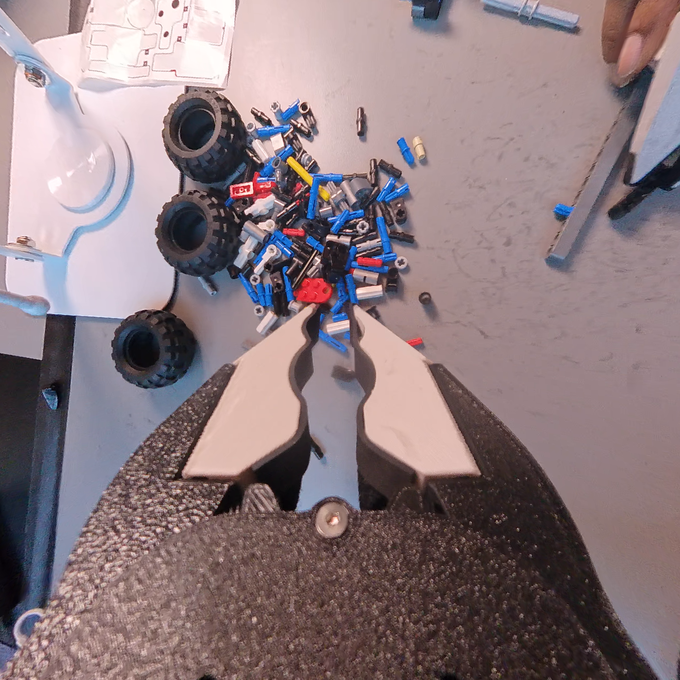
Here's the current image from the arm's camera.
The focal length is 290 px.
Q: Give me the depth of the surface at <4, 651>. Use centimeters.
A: That's 24.7 cm.
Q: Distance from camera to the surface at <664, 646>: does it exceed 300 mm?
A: No
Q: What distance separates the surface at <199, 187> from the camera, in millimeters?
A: I'd say 213 mm.
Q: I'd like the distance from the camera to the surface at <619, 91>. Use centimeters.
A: About 15.8 cm from the camera.
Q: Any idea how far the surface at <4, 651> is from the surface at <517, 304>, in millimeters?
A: Just about 497 mm.
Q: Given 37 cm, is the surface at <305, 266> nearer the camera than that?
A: Yes
